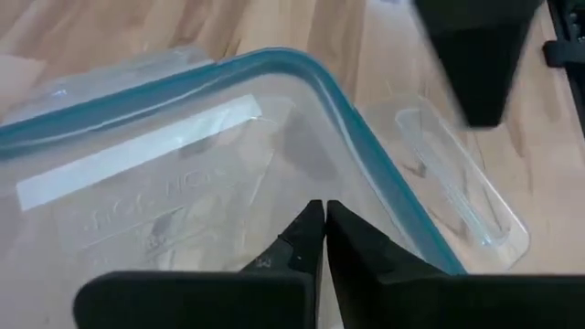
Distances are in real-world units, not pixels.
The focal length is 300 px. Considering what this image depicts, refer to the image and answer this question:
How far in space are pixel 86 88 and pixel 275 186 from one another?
0.446 ft

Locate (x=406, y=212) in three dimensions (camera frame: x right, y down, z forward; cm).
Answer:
(6.6, 2.6, 17.4)

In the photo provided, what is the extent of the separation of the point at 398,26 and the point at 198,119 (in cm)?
16.6

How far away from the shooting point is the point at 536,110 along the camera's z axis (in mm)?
209

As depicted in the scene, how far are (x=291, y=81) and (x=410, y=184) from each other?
0.338ft

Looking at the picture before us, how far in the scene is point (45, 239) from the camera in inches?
5.97

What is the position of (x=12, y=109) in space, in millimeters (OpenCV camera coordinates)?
(-170, -35, 176)

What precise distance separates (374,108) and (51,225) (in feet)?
0.655

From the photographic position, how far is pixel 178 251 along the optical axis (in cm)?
15.5

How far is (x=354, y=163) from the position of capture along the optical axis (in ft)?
0.601

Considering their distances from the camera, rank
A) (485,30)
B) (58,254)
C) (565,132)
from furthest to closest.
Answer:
1. (565,132)
2. (58,254)
3. (485,30)

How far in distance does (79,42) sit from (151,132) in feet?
0.288

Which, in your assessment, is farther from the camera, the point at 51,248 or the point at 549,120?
the point at 549,120

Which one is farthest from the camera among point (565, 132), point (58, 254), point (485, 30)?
point (565, 132)

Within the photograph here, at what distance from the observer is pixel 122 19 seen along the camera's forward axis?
0.207 meters

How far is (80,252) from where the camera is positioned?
0.495ft

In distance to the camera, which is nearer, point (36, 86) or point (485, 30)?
point (485, 30)

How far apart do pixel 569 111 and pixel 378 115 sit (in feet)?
0.469

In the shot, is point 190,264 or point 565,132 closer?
point 190,264

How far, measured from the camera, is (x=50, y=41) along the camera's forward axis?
19.6 centimetres

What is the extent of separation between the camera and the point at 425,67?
214mm

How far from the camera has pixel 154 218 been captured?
6.31 inches

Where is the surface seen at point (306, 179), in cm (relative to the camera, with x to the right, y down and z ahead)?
(0.7, 0.7, 17.6)
